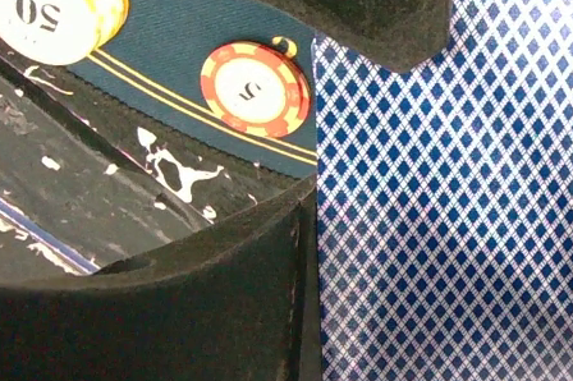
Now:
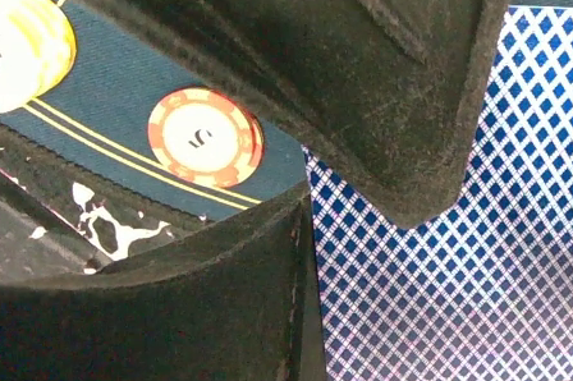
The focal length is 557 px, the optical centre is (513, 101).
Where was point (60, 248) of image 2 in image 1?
[132, 184]
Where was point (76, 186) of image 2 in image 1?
[140, 130]
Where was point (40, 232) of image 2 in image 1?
[113, 168]
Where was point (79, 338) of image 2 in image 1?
on the gripper
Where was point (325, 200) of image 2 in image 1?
moved
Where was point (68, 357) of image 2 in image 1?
on the gripper
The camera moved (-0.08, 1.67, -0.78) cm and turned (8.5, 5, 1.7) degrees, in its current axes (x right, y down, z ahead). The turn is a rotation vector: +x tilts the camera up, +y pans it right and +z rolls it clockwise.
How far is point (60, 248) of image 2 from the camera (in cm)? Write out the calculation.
Match in image 1: (132, 184)
Lens distortion: too large to triangulate
Depth ≈ 24.1 cm
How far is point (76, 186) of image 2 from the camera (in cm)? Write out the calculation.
Match in image 1: (140, 130)
Lens distortion: too large to triangulate
Depth ≈ 22.9 cm
